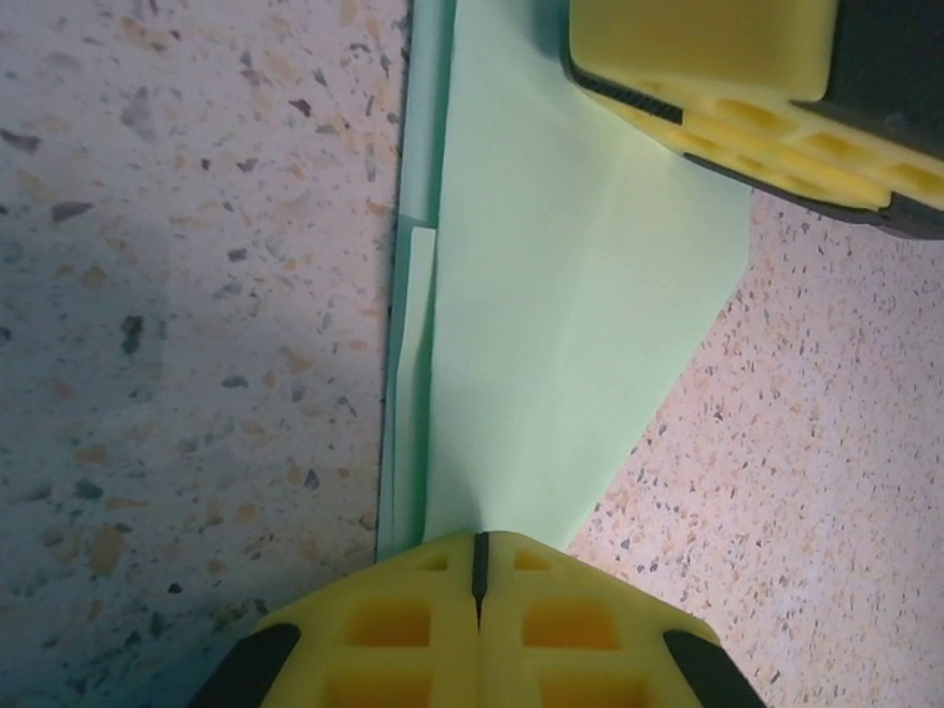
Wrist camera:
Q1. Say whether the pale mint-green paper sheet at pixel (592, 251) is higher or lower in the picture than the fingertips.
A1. higher

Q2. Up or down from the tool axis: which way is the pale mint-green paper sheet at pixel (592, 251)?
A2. up

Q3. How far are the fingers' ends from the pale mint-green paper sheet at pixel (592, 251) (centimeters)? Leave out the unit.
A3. 5.9

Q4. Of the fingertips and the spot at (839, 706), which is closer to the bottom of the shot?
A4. the spot at (839, 706)

